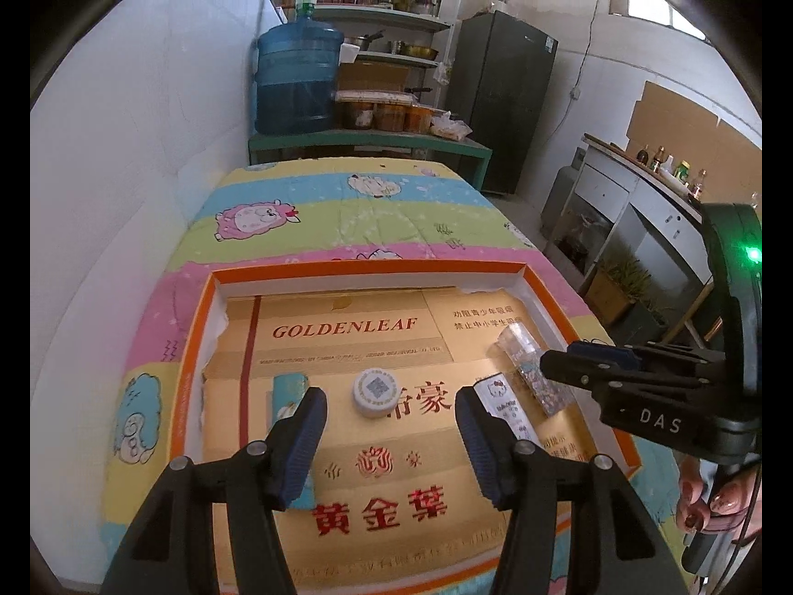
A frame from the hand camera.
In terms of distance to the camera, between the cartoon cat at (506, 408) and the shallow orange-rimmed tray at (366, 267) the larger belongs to the shallow orange-rimmed tray.
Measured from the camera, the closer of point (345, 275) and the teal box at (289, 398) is the teal box at (289, 398).
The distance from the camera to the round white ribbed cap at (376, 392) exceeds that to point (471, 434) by 0.071m.
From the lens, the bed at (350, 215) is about 0.345m away.
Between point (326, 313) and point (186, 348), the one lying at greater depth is point (326, 313).
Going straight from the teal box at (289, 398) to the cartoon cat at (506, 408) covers 0.139m.
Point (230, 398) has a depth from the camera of 0.155m.
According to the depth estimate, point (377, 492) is 0.138m from the camera.
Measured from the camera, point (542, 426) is 0.178m away.
